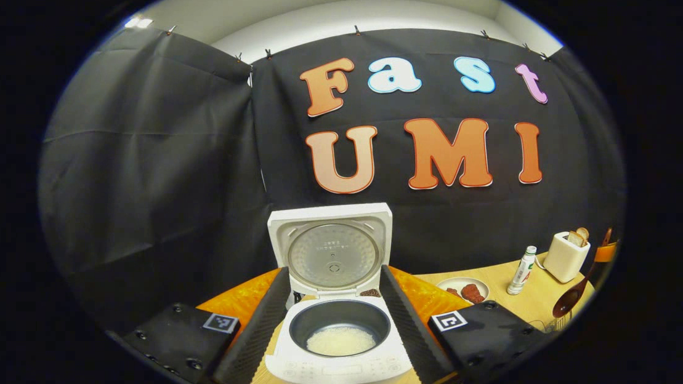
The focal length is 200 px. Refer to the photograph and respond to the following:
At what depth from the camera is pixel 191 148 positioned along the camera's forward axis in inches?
23.25

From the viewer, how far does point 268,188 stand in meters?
1.077

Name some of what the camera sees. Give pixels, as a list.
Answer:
- wire chopstick holder [554, 323]
- white rice cooker [341, 360]
- wooden spoon [571, 299]

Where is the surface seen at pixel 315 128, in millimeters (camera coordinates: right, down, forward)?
(-125, -353, 919)

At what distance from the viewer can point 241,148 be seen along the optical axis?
0.898m

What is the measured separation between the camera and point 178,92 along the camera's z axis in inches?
19.54

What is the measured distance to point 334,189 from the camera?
0.920 metres

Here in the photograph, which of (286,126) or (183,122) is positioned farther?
(286,126)

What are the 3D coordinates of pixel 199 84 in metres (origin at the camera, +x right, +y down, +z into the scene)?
(-0.655, -0.575, 0.607)

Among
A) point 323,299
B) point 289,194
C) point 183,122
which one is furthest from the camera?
point 289,194

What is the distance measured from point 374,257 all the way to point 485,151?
63.8 centimetres

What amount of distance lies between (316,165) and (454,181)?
63.1cm

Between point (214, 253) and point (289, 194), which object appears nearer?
point (214, 253)

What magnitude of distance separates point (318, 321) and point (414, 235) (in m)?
0.541

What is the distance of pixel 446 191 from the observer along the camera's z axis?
0.702m

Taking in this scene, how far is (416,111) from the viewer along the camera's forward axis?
70.8 cm

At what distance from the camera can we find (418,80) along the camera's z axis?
2.222 feet

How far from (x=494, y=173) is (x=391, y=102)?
0.543 m
